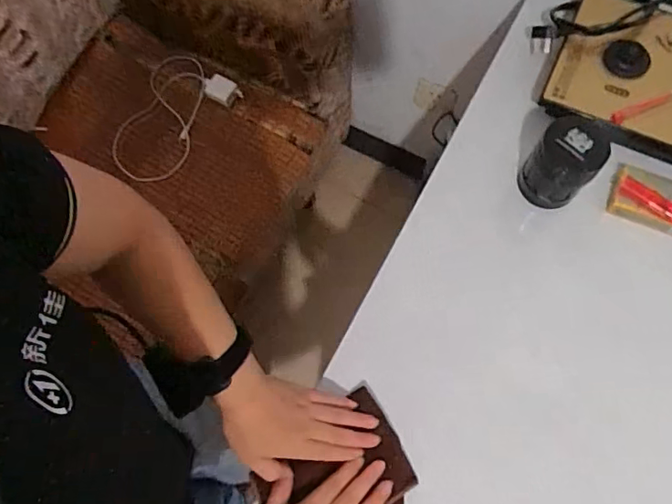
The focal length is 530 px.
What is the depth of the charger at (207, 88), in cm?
106.6
